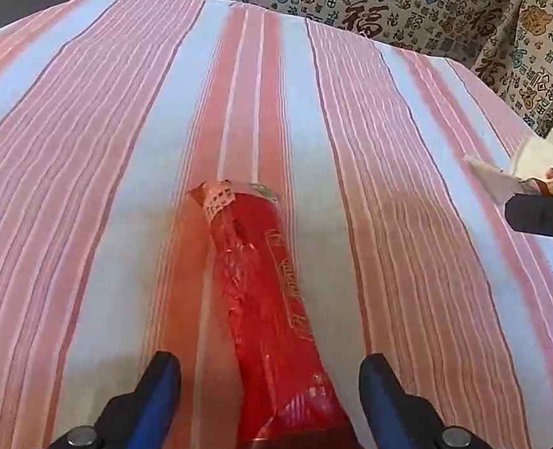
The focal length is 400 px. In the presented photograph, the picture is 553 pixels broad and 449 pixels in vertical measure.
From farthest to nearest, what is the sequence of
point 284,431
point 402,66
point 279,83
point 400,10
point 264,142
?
point 400,10 > point 402,66 > point 279,83 > point 264,142 > point 284,431

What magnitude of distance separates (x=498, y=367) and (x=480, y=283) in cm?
5.3

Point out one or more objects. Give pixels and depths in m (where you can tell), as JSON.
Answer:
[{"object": "cup", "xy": [550, 173]}, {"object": "striped tablecloth", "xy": [18, 228], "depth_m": 0.152}, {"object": "red snack wrapper", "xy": [275, 330]}]

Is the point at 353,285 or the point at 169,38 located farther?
the point at 169,38

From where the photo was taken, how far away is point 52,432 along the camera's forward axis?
0.102 metres

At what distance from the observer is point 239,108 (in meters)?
0.277

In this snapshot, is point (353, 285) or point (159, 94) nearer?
point (353, 285)

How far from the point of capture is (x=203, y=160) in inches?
8.81

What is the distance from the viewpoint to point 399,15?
0.925 meters

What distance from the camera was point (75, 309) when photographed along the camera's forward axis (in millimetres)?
136

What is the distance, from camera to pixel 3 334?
11.9 centimetres

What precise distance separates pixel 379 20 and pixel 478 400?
1.029 m

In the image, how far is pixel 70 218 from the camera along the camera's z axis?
0.535 feet

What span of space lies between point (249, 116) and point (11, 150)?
0.161 m

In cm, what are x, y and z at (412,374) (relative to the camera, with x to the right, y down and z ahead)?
(6.0, 6.5, 15.6)

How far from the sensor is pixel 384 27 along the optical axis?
0.953m

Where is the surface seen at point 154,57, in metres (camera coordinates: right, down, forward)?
(-0.102, -0.143, 0.299)

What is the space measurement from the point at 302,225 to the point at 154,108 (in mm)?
136
